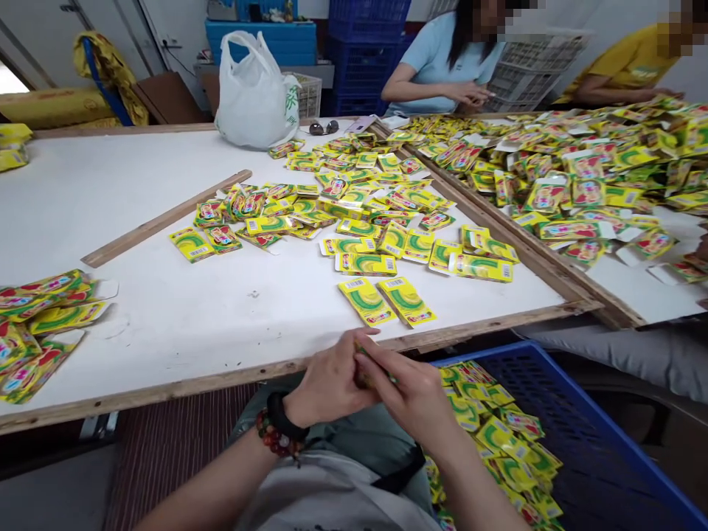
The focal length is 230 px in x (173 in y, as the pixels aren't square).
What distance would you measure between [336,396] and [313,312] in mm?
174

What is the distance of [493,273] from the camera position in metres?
0.525

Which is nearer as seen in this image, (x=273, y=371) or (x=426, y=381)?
(x=426, y=381)

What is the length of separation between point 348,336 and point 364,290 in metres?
0.168

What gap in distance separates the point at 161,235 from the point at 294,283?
0.338 meters

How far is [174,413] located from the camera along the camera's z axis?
70.0 cm

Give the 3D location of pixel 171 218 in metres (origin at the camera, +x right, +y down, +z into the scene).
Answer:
(-0.430, -0.146, 0.470)

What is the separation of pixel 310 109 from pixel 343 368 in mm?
2331

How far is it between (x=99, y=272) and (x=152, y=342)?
234mm

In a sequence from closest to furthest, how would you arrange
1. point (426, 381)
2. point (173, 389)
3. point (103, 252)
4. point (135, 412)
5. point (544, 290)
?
point (426, 381)
point (173, 389)
point (103, 252)
point (544, 290)
point (135, 412)

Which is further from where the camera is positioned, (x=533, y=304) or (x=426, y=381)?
(x=533, y=304)

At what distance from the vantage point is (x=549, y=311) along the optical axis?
1.558ft

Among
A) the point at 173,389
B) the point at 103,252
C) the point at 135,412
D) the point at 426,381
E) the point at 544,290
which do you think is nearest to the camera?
the point at 426,381

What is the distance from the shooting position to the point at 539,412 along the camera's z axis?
778 mm

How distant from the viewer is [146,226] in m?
0.432

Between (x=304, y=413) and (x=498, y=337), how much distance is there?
0.931 meters

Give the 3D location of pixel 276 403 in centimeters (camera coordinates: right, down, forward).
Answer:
(-9.1, 21.3, 25.5)

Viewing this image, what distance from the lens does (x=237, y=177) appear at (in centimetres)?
61.5

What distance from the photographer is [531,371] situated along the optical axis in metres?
0.759

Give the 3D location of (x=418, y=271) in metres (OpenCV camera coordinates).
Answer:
(0.125, 0.017, 0.505)

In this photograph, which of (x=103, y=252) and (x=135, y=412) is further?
(x=135, y=412)

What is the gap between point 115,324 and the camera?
0.318m

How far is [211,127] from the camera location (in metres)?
0.825
